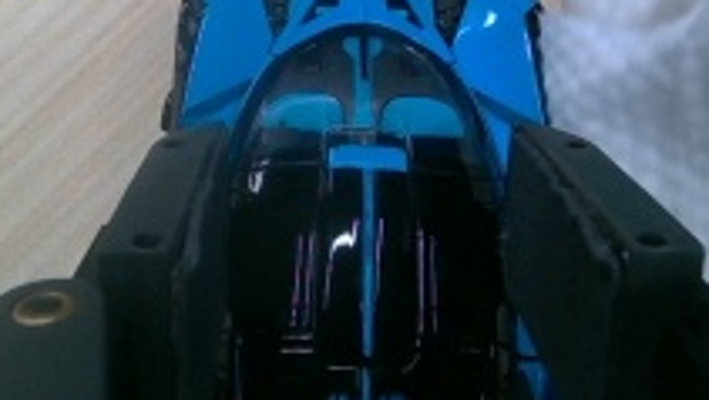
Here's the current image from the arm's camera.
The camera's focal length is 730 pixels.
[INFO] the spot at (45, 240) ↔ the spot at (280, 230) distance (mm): 66
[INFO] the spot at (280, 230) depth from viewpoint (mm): 90
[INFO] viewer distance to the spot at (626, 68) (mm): 113
